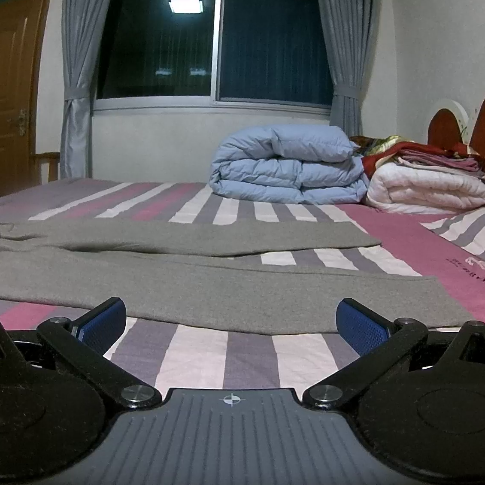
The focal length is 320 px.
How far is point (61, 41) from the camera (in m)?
1.685
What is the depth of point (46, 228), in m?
0.619
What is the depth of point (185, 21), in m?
1.790
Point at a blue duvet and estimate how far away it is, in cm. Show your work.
Location: (290, 164)
Opposite edges: (213, 161), (362, 165)
Size in pixels = √((362 - 213)² + (165 - 161)²) = 149 px
Real size ≈ 52.2 cm
Distance = focal length · real size / size in pixels = 320 · 52.2 / 149 = 112.1 cm
